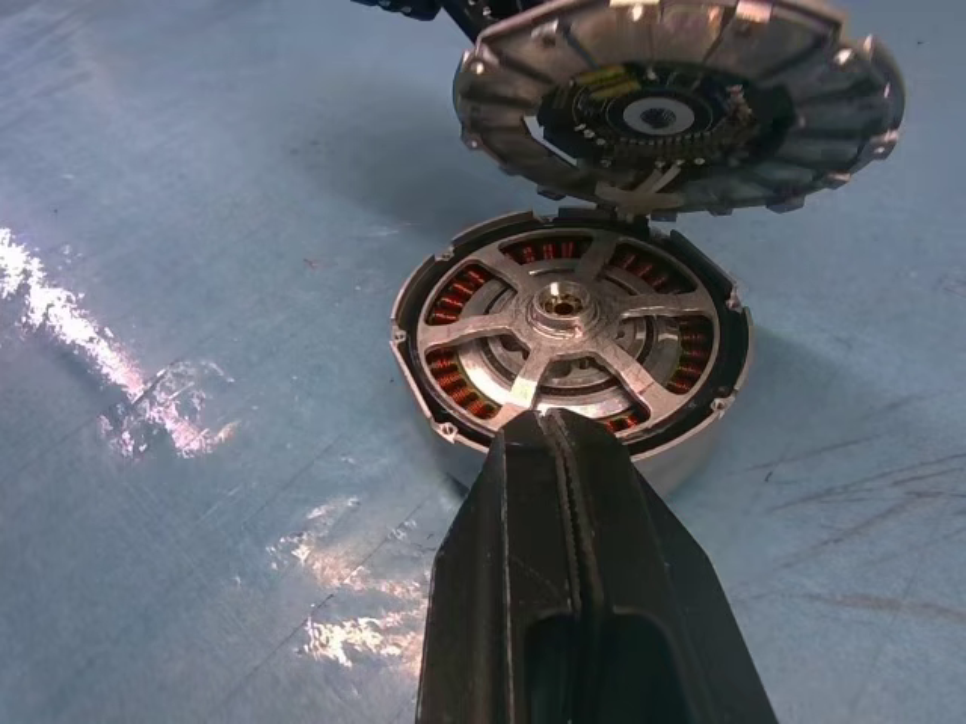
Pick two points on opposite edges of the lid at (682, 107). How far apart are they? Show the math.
True size ≈ 8.3 cm
Endpoints: (456, 107), (903, 107)
Size in the image = 903 − 456 = 447 px
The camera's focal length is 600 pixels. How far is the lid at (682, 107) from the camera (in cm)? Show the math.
Distance from the camera = focal length × true size ÷ size in the image = 600 × 8.3 ÷ 447 = 11.1 cm
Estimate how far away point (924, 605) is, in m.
0.141
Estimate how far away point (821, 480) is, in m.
0.162
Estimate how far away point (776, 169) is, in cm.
12.8
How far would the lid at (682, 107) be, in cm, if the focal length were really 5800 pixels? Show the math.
Distance from the camera = focal length × true size ÷ size in the image = 5800 × 8.3 ÷ 447 = 107.7 cm
